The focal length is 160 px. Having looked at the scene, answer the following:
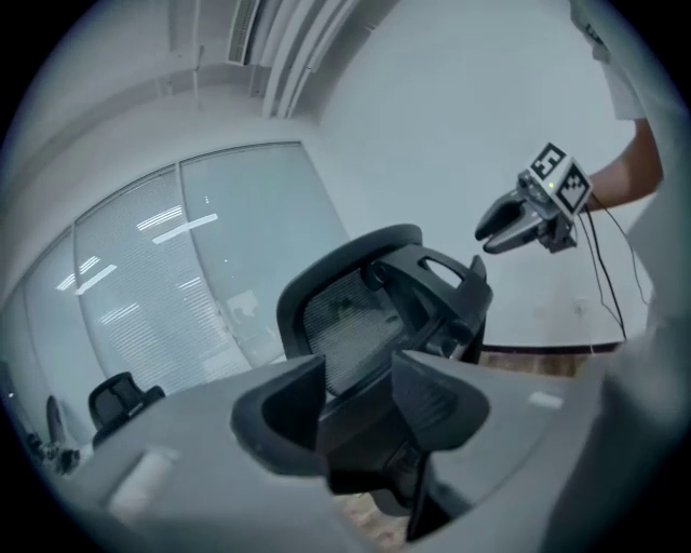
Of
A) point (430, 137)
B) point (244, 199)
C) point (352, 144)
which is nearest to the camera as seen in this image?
point (430, 137)

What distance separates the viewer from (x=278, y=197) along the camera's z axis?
43.75 inches

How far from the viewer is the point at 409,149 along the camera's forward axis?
35.67 inches

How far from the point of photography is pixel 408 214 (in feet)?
3.724

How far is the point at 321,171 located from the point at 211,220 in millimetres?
989

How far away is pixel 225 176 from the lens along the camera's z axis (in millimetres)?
910

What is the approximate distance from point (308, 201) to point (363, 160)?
58.6cm

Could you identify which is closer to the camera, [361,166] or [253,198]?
[253,198]

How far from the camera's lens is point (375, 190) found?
1265 millimetres

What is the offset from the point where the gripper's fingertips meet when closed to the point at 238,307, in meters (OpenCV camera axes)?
(-0.720, 0.148, 0.775)

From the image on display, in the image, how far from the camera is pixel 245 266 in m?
0.945

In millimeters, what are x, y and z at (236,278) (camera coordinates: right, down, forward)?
(-730, 20, 906)

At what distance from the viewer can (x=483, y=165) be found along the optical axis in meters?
0.644

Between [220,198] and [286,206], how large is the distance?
0.483 m

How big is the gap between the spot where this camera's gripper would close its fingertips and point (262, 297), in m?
1.051

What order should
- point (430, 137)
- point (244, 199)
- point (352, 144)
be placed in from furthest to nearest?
point (352, 144) → point (244, 199) → point (430, 137)

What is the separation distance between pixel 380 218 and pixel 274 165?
1.000 meters

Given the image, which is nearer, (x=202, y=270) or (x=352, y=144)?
(x=202, y=270)

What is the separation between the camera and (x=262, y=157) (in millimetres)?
1073

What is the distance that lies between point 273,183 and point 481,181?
140.4 centimetres

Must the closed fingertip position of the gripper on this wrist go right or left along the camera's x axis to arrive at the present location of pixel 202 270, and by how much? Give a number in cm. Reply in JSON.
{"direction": "left", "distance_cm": 93.3}

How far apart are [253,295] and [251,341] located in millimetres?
297

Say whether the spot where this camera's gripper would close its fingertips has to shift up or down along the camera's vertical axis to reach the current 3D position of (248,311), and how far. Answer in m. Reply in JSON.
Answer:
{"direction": "down", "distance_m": 0.179}

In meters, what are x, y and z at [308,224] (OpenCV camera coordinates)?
(-0.343, -0.395, 1.210)

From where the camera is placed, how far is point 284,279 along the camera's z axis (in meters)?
1.065

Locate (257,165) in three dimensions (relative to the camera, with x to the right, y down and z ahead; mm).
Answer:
(-754, -868, 1045)

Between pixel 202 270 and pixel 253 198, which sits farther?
pixel 253 198
